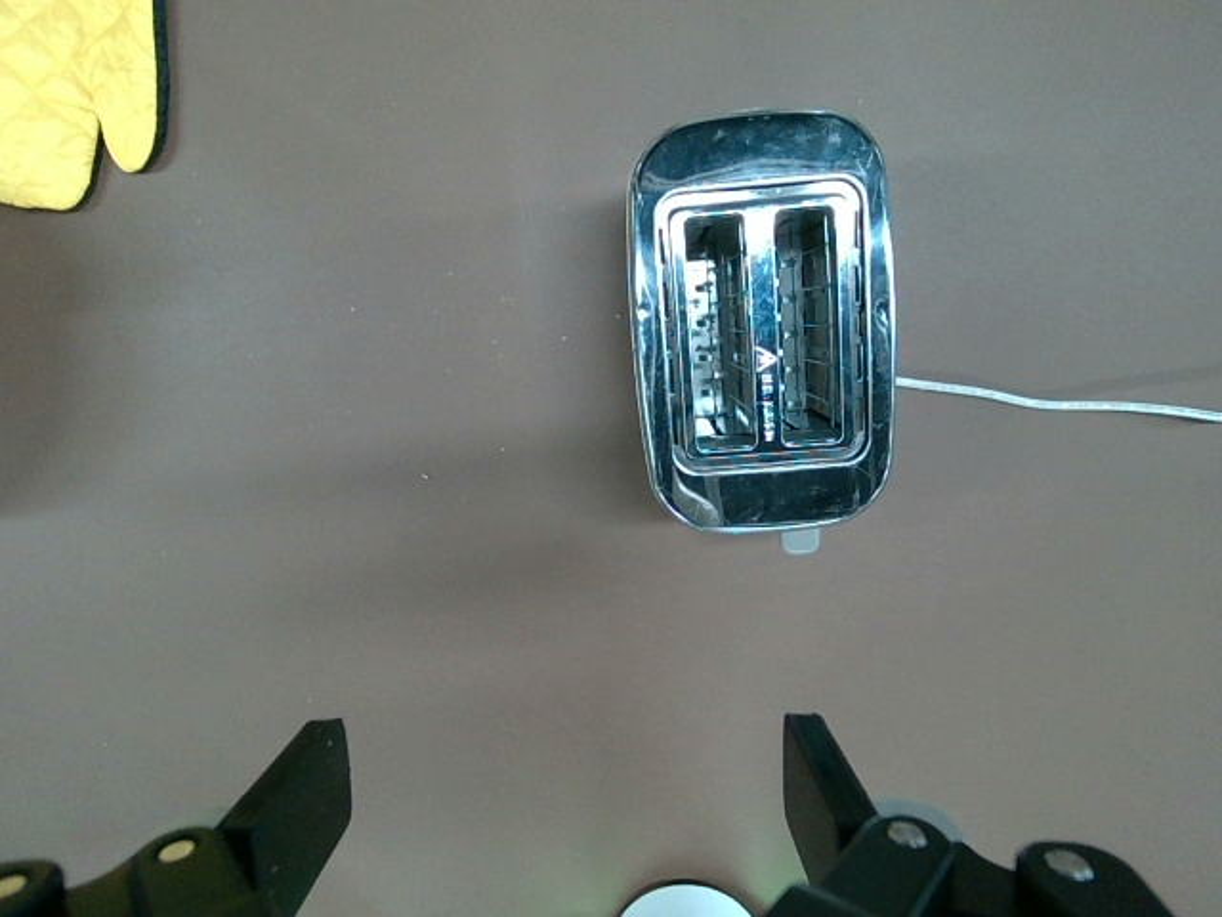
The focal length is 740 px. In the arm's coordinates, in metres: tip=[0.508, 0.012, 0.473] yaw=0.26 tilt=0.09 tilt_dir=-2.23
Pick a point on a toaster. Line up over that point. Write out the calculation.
Toaster: pixel (764, 316)
Spot straight below the gripper: (637, 435)
Offset right in the picture ≈ 0.082 m
Offset up in the picture ≈ 0.096 m
Picture right, in the arm's axes = (cos(yaw), sin(yaw)) = (cos(0.26), sin(0.26)) = (0.966, 0.257)
Picture up, in the arm's axes = (-sin(yaw), cos(yaw)) = (-0.257, 0.966)
Move = offset right × picture right + offset up × picture up = 0.082 × (0.966, 0.257) + 0.096 × (-0.257, 0.966) = (0.055, 0.114) m
New position = tip + move = (0.508, 0.012) + (0.055, 0.114) = (0.563, 0.126) m
Distance to move = √(0.055² + 0.114²) = 0.127 m
Lined up already (within 0.02 m)? 0.127 ≥ 0.02, so no
